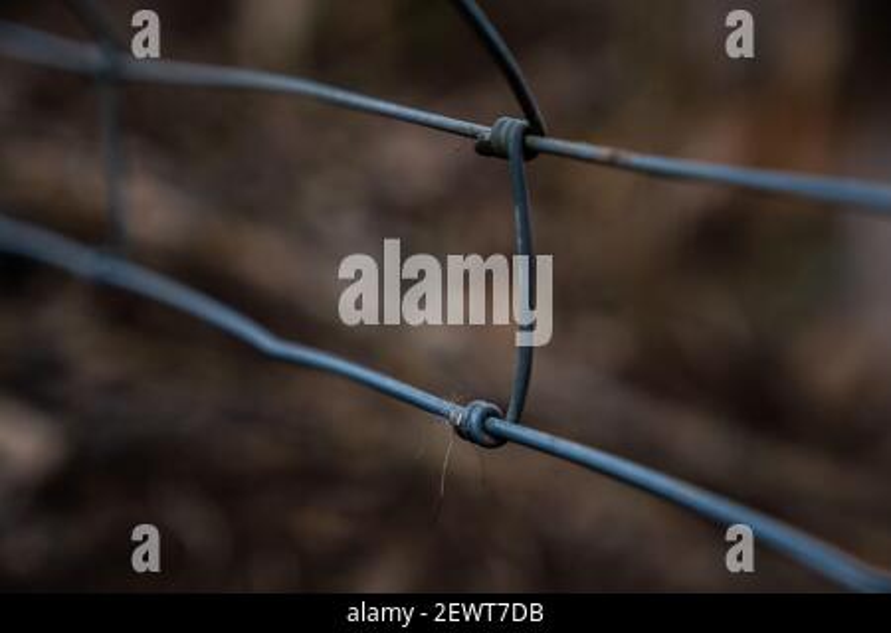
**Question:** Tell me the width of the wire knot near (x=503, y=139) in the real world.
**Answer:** 1.5 centimeters

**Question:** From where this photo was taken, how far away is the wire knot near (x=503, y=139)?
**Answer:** 46.5 centimeters

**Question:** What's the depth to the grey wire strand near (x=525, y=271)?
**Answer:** 46.0 centimeters

